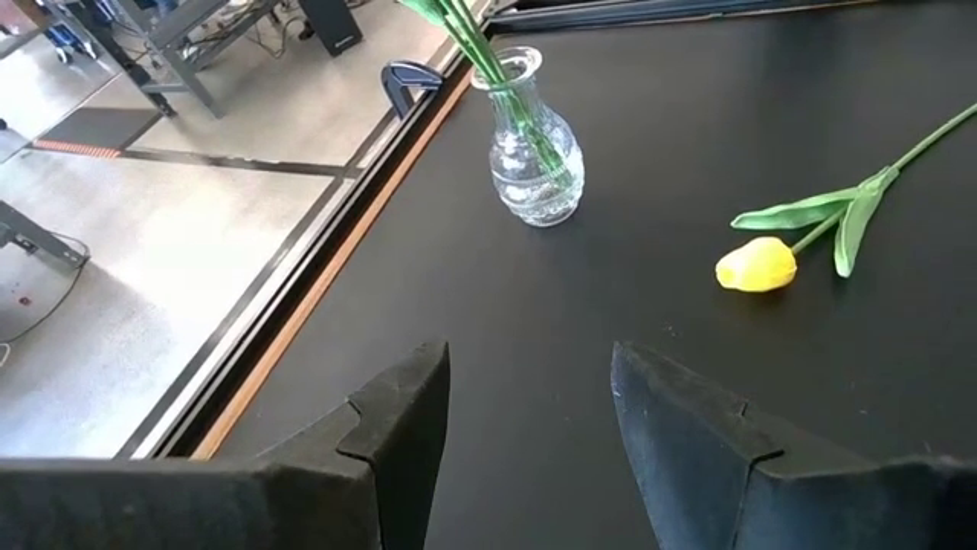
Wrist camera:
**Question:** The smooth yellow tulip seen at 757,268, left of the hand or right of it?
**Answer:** right

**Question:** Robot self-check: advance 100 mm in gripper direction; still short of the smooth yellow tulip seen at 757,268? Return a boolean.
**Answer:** true

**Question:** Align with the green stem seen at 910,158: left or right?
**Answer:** right

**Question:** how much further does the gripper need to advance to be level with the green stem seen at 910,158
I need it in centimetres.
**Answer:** 25.1 cm

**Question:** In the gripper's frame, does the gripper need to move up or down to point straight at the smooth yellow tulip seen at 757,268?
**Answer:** down

